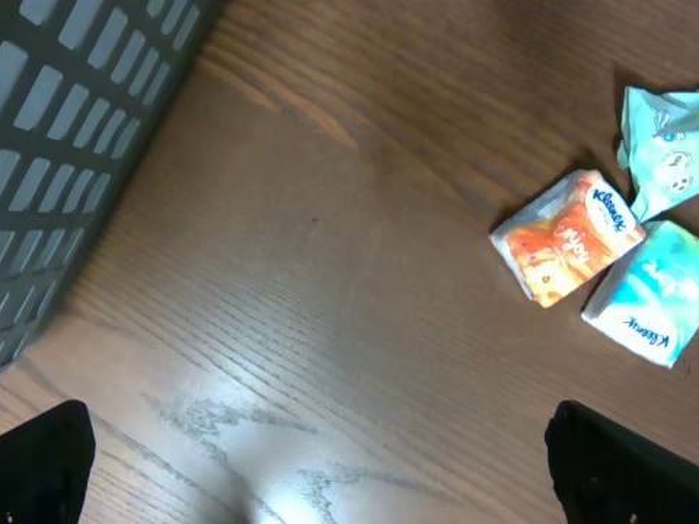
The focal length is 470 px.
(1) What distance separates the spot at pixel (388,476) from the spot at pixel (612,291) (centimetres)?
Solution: about 18.4 cm
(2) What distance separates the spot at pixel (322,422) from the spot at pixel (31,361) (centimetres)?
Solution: about 20.8 cm
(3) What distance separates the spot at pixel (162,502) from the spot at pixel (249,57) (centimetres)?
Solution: about 31.0 cm
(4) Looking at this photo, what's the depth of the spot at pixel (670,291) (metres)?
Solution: about 0.286 m
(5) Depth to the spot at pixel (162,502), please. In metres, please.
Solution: about 0.317 m
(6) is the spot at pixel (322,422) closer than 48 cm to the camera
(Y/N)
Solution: Y
